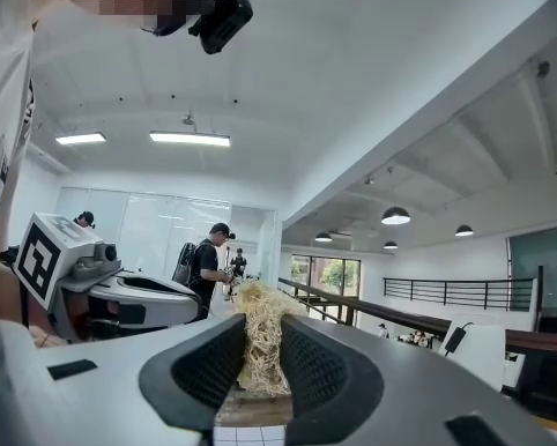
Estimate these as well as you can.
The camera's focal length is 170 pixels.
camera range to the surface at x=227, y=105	2.55 m
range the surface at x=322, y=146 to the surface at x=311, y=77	1.04 m
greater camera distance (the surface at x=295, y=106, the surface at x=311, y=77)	the surface at x=295, y=106
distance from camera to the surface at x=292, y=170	3.37 m
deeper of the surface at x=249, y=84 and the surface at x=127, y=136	the surface at x=127, y=136
